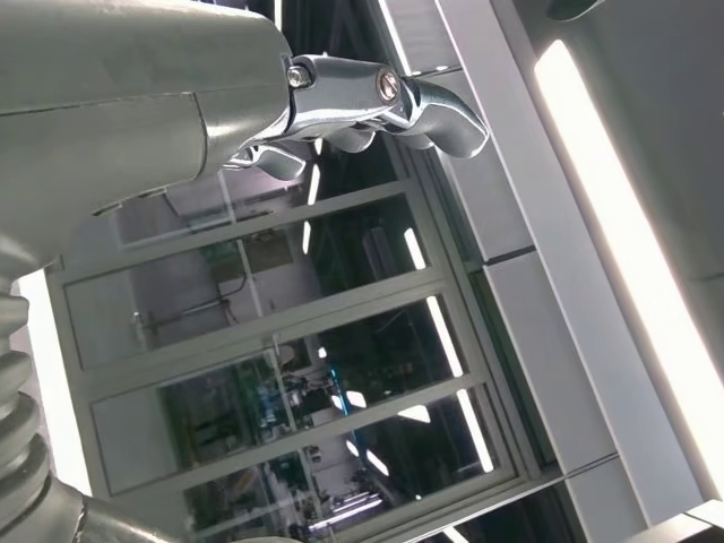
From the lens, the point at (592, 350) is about 2.30 m away.
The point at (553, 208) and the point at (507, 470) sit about 1.36 m from each other.
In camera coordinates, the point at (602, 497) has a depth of 2.31 m.
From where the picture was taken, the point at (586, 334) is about 2.32 m away.
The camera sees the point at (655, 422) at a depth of 2.23 m.
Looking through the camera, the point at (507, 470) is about 2.51 m away.
